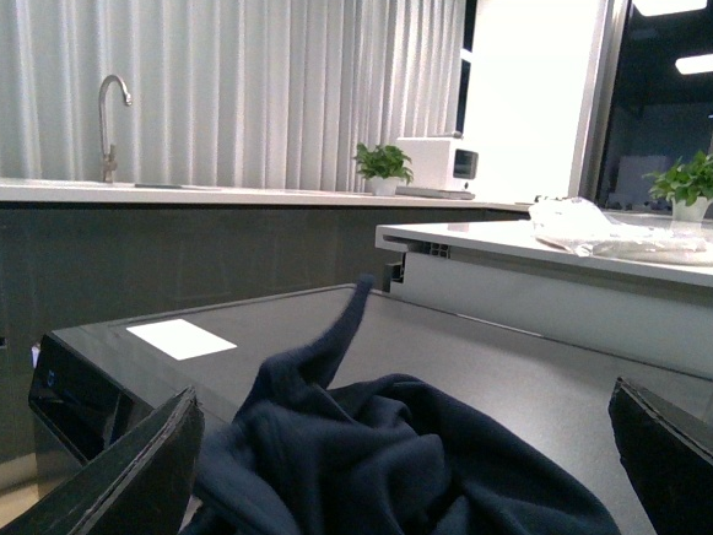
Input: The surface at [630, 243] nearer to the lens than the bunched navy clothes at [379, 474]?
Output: No
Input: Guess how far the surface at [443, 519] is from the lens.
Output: 8.7 inches
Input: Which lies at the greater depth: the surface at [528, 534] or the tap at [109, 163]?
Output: The tap at [109, 163]
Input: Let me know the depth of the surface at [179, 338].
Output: 24.2 inches
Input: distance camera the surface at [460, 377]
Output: 22.6 inches
